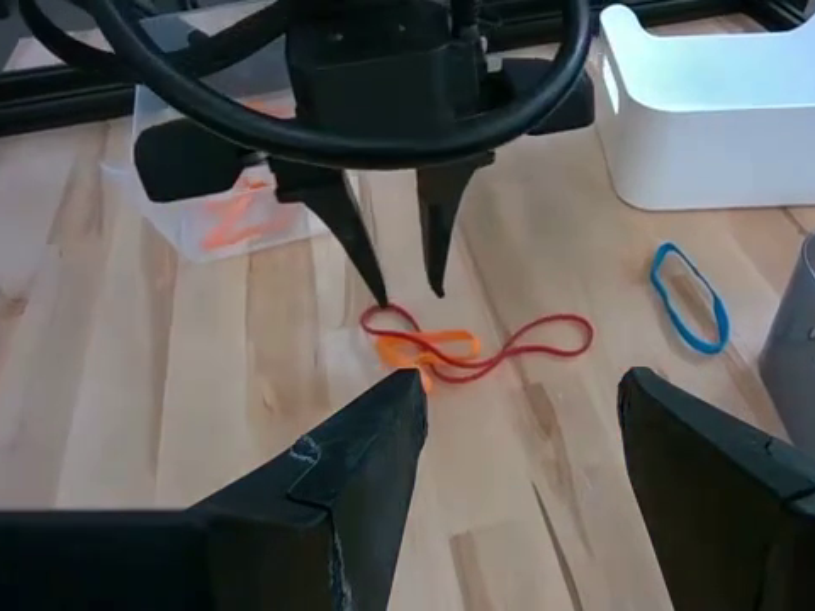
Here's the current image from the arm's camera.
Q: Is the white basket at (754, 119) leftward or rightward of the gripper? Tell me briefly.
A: Right, judging by the image.
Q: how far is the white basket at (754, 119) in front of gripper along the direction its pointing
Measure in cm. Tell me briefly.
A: 23.3 centimetres.
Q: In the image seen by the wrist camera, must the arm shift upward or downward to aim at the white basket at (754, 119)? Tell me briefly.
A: Needs to go up.
